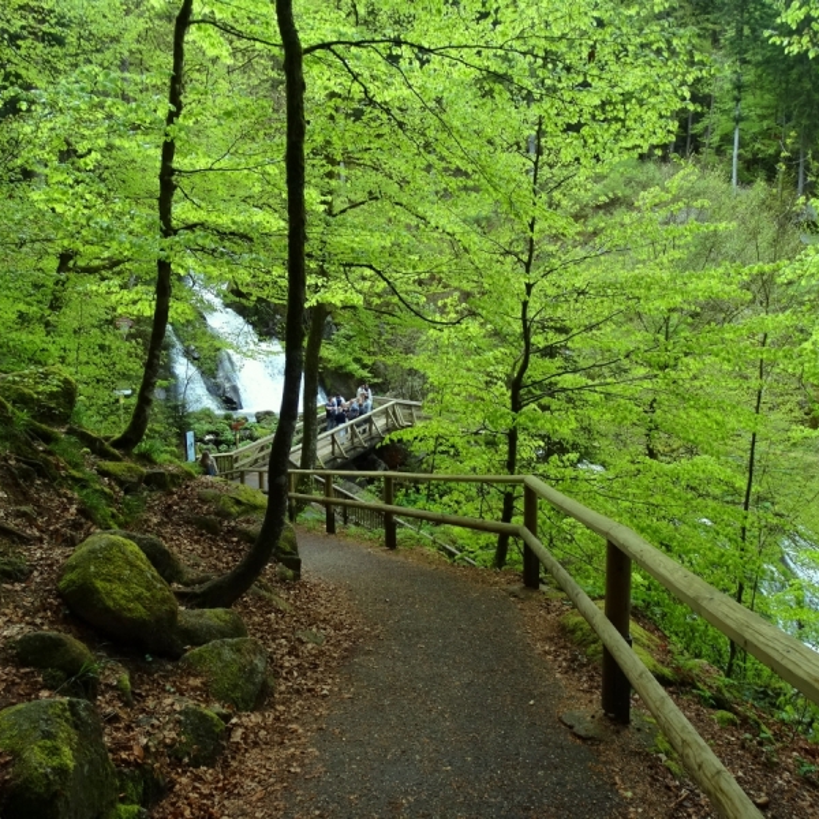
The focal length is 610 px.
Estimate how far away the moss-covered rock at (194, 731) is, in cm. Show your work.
Endpoints: (198, 704), (198, 766)
Actual size ≈ 33.3 cm
Apparent size = 766 - 704 = 62 px
Depth = focal length × actual size / apparent size = 610 × 33.3 / 62 = 327.6 cm
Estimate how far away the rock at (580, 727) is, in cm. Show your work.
Endpoints: (570, 711), (600, 740)
Actual size ≈ 23.4 cm
Apparent size = √((600 - 570)² + (740 - 711)²) = 42 px
Depth = focal length × actual size / apparent size = 610 × 23.4 / 42 = 339.9 cm
